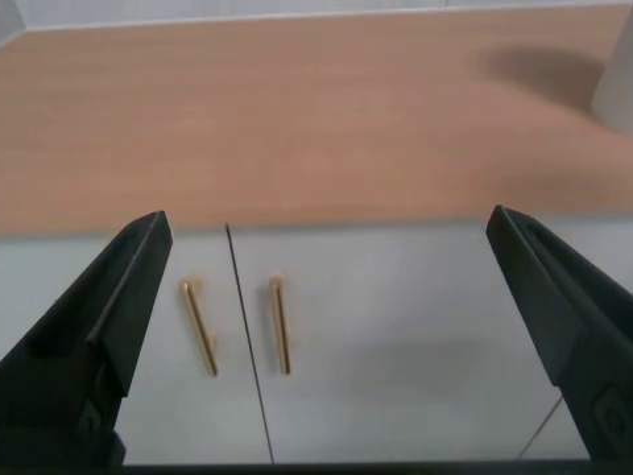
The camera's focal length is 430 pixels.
Which is the more distant of the spot at pixel 182,346 and the spot at pixel 422,240? Tell me briefly.
Answer:
The spot at pixel 182,346 is further away.
distance from camera to the countertop at 274,119 in centimeters? Tell me briefly.
Answer:
44.2 centimeters.
So how far is the spot at pixel 244,147 from the countertop at 274,119 in centimeters? Tell me briefly.
Answer:
The distance is about 6.4 centimeters.
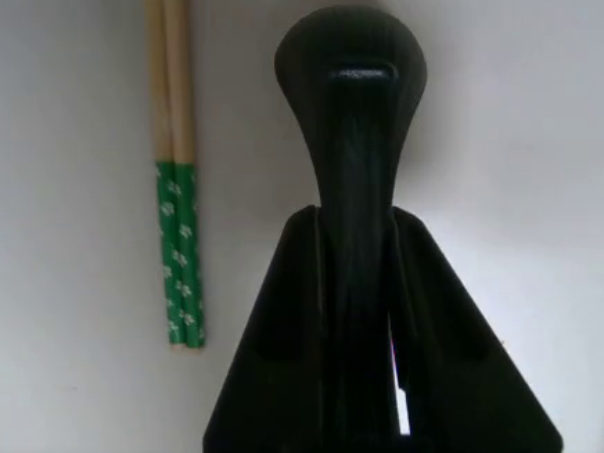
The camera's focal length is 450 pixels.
Which is the more distant of the spot at pixel 227,90 and the spot at pixel 82,342? Tell me briefly.
Answer:
The spot at pixel 82,342 is further away.
distance from camera to the spot at pixel 201,378 in centimeters? Tell me briefly.
Answer:
20.5 centimeters.
So how far is the spot at pixel 31,276 from the spot at pixel 46,64 in centimeters? Tell me briefly.
Answer:
The distance is about 8.7 centimeters.
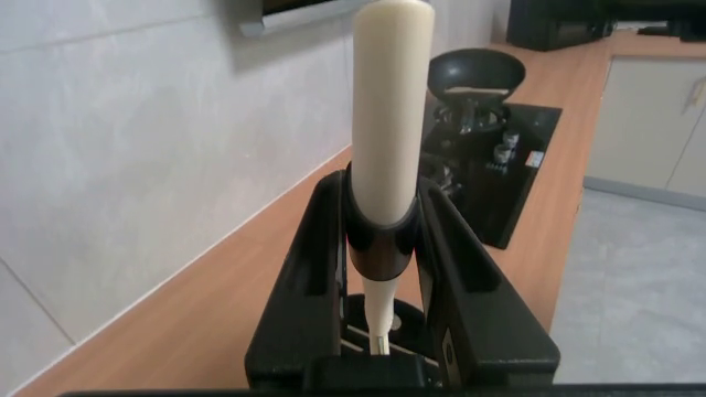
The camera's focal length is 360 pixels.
Which is the more distant of the spot at pixel 85,210 and the dark pan at 475,72? Tell me briefly.
Answer:
The dark pan at 475,72 is further away.
distance from camera to the spot at pixel 148,20 in centimeters? Tell me briefly.
Answer:
51.0 centimeters.
So how far is the dark pan at 475,72 from the spot at pixel 148,20 in centimeters? Tell me briefly.
Answer:
The distance is about 91.5 centimeters.
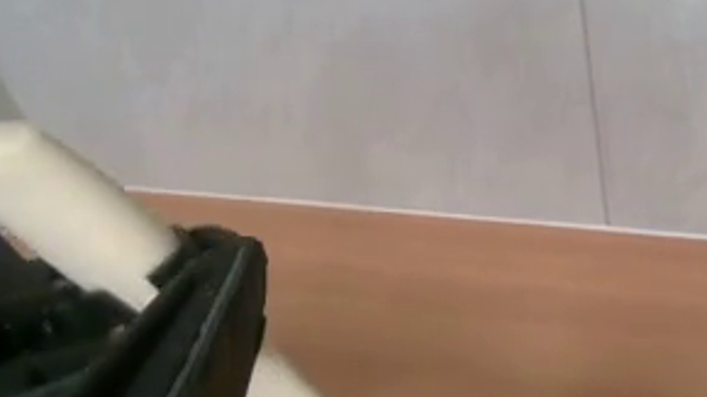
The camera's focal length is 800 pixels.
Which is the more distant of the spot at pixel 644,193 and the spot at pixel 179,13? Tell me briefly.
Answer:
The spot at pixel 179,13 is further away.
distance from camera to the spot at pixel 613,235 in centimeters? Tell me briefly.
Answer:
79.9 centimeters.
So how far is the spot at pixel 603,208 from the spot at pixel 644,193 in centimeters? Tell me briefly.
Answer:
The distance is about 5.0 centimeters.
